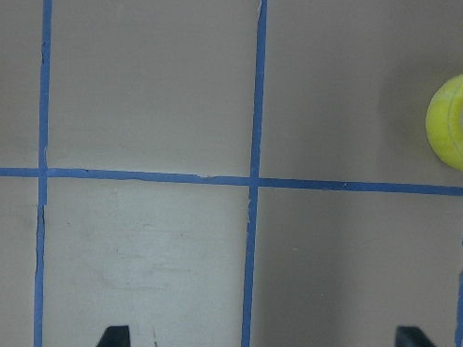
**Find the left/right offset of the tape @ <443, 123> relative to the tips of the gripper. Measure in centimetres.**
right by 20.7 centimetres

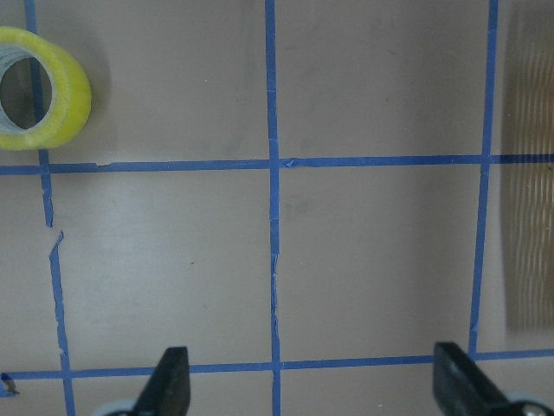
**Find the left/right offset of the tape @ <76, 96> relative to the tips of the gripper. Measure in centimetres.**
left by 20.5 centimetres

